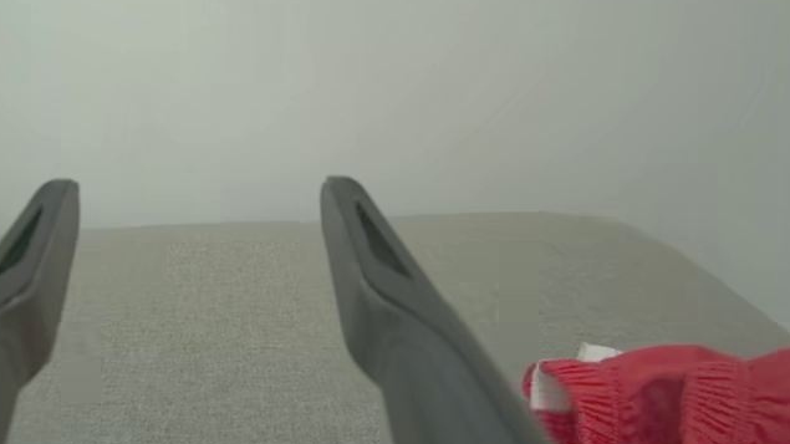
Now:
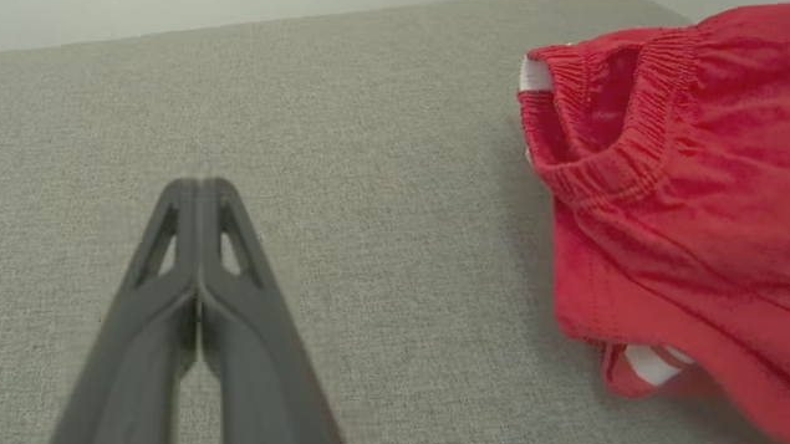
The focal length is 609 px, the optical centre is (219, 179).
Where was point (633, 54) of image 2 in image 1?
[673, 388]
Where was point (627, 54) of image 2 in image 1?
[664, 385]
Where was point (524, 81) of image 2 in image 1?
[536, 395]
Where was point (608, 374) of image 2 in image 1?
out of view
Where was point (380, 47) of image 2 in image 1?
hidden
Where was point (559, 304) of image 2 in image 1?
out of view
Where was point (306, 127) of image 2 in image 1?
[269, 391]
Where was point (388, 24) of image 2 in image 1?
hidden
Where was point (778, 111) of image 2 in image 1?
out of view
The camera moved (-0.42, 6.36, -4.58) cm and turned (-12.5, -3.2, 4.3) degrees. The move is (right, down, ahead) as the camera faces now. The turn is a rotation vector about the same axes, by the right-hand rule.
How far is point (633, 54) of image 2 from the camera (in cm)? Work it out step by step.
In image 1: (673, 388)
Lens distortion: too large to triangulate
Depth by eye ≈ 23.5 cm
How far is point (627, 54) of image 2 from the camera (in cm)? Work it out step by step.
In image 1: (664, 385)
Lens distortion: too large to triangulate
Depth by eye ≈ 23.8 cm
